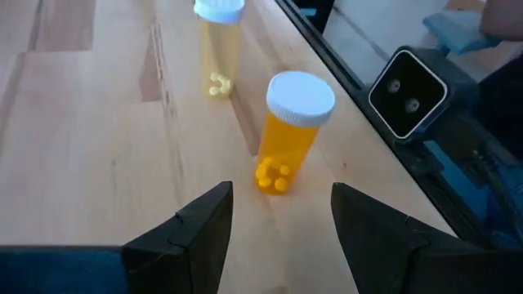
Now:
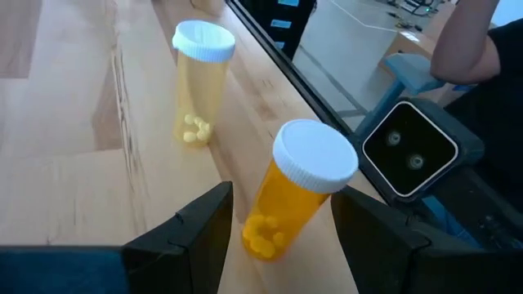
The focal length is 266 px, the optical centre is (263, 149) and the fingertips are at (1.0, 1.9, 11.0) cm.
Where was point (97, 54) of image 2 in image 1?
[140, 29]
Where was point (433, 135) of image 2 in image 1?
[427, 80]
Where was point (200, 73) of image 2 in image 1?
[219, 34]
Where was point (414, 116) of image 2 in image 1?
[412, 63]
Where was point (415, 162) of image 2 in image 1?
[413, 106]
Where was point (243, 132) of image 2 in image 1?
[261, 88]
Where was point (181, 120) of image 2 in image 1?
[207, 77]
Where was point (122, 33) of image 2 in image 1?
[161, 9]
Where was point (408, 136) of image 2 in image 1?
[406, 83]
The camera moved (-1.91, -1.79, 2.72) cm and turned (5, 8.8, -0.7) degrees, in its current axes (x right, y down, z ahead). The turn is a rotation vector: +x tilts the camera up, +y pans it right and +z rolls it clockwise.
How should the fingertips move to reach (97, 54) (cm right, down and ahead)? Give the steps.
Match in image 1: (140, 29)
Lens distortion: small
With the camera's turn undone = (140, 29) rotated by (-5, -8.8, 0.7) degrees = (93, 45)
Shift in y = 45 − 54 = -9 px, too small to triangulate
Depth ≈ 18.7 cm
Right of the camera ≈ -11.8 cm
Down from the camera ≈ -6.8 cm
Offset = (right, down, depth) − fingertips = (-11.8, -6.8, 18.7) − (1.0, 1.9, 11.0) = (-12.8, -8.7, 7.7) cm
Is that point where the fingertips would close? no
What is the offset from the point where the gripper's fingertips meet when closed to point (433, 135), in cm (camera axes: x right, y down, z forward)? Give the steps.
Match in image 1: (427, 80)
Lens distortion: small
With the camera's turn undone = (427, 80) rotated by (-5, -8.8, 0.7) degrees = (373, 110)
Shift in x = 373 − 433 = -60 px
Pixels from centre = 373 − 263 = 110 px
Depth = (focal length × move right − pixels from centre × move ahead) ÷ shift = (266 × (-1.91) − 110 × 2.72) ÷ (-60) = (-508.06 − 299.2) ÷ (-60) = -807.26 ÷ (-60) = 13.5 cm
Right of the camera = (x − centre x) × depth ÷ focal length = (433 − 263) × 13.5 ÷ 266 = 8.6 cm
Down from the camera = (y − centre y) × depth ÷ focal length = (135 − 149) × 13.5 ÷ 266 = -0.7 cm
Offset = (right, down, depth) − fingertips = (8.6, -0.7, 13.5) − (1.0, 1.9, 11.0) = (7.6, -2.6, 2.5) cm
Is that point where the fingertips would close? no
